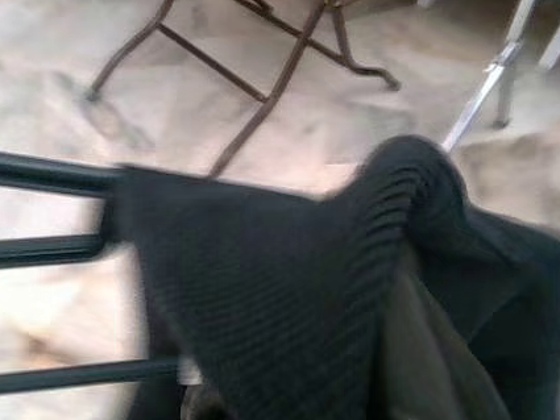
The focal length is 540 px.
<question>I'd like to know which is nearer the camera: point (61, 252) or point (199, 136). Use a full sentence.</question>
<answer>For point (61, 252) versus point (199, 136), closer to the camera is point (61, 252).</answer>
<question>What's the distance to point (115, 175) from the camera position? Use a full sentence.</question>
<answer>The camera is separated from point (115, 175) by 110 mm.</answer>
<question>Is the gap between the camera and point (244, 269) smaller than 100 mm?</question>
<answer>Yes.</answer>
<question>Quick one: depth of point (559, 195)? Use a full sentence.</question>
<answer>Along the camera's viewing axis, point (559, 195) is 1117 mm out.</answer>
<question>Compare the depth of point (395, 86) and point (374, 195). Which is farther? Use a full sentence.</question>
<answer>When point (395, 86) and point (374, 195) are compared by camera distance, the farther is point (395, 86).</answer>
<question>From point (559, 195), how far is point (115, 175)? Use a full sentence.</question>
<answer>Measured point to point, point (559, 195) and point (115, 175) are 1173 mm apart.</answer>
